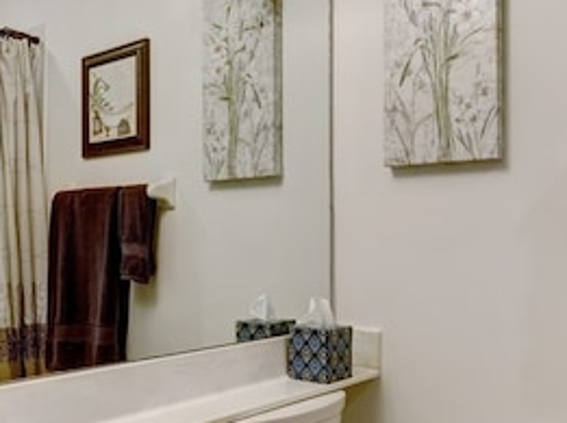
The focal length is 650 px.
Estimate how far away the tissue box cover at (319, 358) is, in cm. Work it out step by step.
Endpoints: (286, 354), (352, 354)
Real size ≈ 16.5 cm
Size in pixels = 352 - 286 = 66 px
Depth = focal length · real size / size in pixels = 650 · 16.5 / 66 = 162.5 cm
